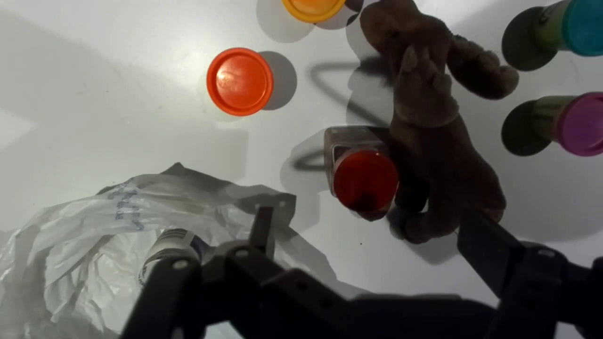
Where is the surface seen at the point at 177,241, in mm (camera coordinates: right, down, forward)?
(-108, 61, 300)

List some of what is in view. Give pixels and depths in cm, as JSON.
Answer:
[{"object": "plastic bag", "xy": [169, 192], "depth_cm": 28.3}]

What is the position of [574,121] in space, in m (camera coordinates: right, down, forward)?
(0.214, -0.040, 0.273)

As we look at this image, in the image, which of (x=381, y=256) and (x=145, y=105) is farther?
(x=381, y=256)

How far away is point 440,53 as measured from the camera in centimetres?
24.6

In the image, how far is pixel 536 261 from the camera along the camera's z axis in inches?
4.41

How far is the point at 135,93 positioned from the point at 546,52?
375 mm

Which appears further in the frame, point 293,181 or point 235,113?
point 293,181

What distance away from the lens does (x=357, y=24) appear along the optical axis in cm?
30.4

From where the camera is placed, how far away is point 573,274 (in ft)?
0.367

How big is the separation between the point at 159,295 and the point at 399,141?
22.6 centimetres

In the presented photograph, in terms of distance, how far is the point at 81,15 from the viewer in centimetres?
30.1

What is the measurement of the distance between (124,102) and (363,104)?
0.734ft

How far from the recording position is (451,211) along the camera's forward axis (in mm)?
272

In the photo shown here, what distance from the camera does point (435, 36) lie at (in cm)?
24.5

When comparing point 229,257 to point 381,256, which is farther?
point 381,256

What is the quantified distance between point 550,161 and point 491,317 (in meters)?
0.322

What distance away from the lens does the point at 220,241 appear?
0.947 ft
